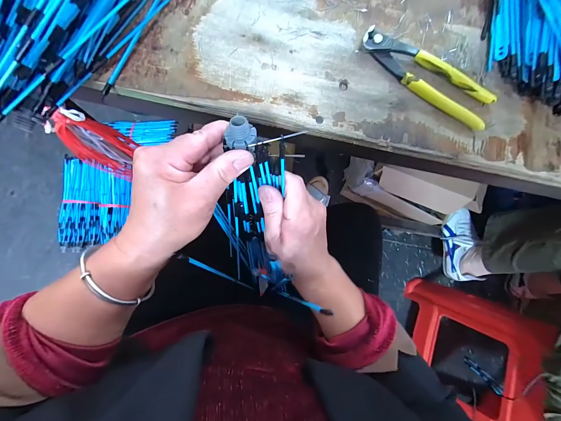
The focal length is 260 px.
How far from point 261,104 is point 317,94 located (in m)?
0.063

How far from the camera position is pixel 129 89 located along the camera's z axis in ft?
0.868

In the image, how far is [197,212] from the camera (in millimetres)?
190

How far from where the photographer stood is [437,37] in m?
0.315

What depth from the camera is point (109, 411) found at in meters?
0.141

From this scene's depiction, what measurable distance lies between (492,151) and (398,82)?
0.445 feet

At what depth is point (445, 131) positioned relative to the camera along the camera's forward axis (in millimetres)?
295

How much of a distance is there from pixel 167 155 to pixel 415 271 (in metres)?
1.169

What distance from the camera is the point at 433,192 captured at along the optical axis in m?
0.782

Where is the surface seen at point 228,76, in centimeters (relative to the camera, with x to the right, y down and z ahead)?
(-5.5, -14.3, 27.8)

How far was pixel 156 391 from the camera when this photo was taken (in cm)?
15.6

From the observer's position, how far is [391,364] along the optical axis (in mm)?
242

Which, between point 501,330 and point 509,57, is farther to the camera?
point 501,330

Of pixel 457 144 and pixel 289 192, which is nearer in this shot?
pixel 289 192

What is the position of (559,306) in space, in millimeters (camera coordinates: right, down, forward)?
(853, 293, 800)

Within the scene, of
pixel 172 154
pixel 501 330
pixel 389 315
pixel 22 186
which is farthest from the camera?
pixel 22 186

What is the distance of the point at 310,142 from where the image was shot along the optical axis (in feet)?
3.567

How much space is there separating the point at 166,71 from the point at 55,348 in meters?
0.261

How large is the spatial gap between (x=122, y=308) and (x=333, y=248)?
403mm

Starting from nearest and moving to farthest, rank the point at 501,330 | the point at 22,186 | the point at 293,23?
the point at 293,23 < the point at 501,330 < the point at 22,186

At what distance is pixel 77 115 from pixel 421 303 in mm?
1117

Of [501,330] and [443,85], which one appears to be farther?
[501,330]

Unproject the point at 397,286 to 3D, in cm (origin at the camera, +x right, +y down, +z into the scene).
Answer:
(48.3, 31.4, 108.0)
